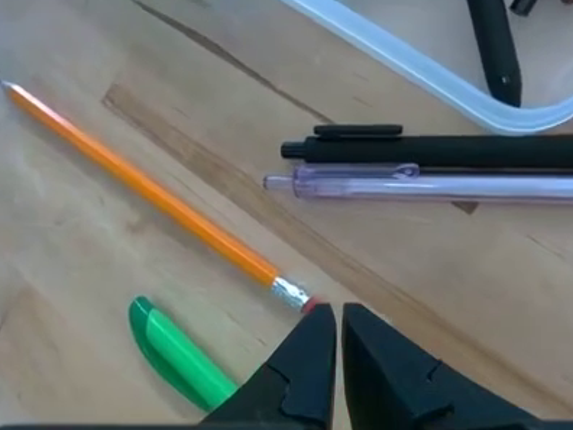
[request] Figure out the distance from the fingertips to the orange pencil. I need it in meters.
[reply] around 0.084 m
[request] By how much should the gripper move forward to bring its tips level with the black pen at [343, 144]? I need it in meters.
[reply] around 0.064 m
[request] Does the direction the gripper faces take it within 0.019 m of the black pen at [343, 144]? Answer yes or no.
[reply] no
[request] Is the green marker found on the right side of the jaws from the camera's view? Answer yes or no.
[reply] no
